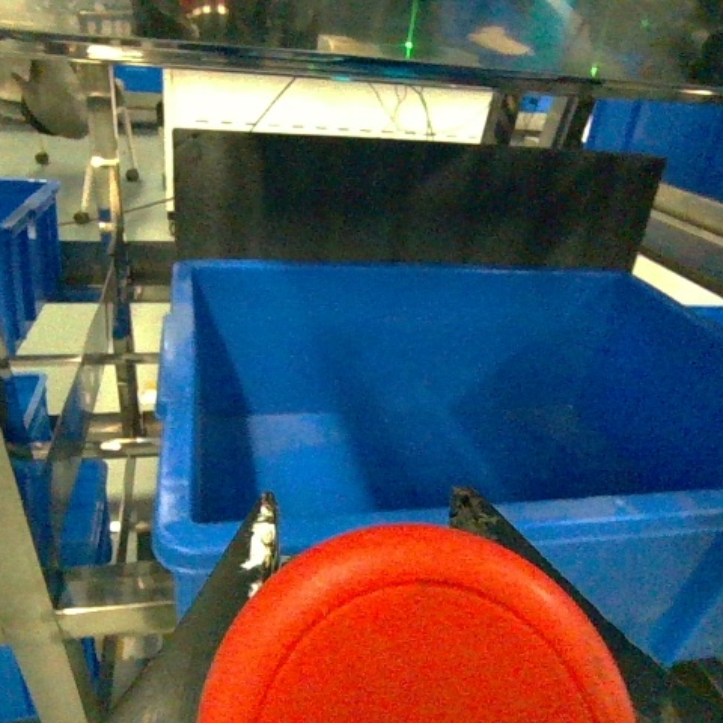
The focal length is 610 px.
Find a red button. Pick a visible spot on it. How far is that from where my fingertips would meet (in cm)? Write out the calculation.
Where the fingertips would meet: pixel (366, 511), depth ≈ 10.0 cm
Red button: pixel (411, 631), depth ≈ 6.0 cm
Forward = object depth - fingertip depth = 6.0 - 10.0 = -4.0 cm
Right of the fingertips ≈ 0.1 cm
Down from the fingertips ≈ 0.3 cm
Total distance = sqrt(forward^2 + right^2 + down^2) = sqrt((-4.0)^2 + 0.1^2 + 0.3^2) = 4.0 cm
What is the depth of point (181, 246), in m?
0.559
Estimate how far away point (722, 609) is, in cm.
38.2
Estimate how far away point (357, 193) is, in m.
0.562
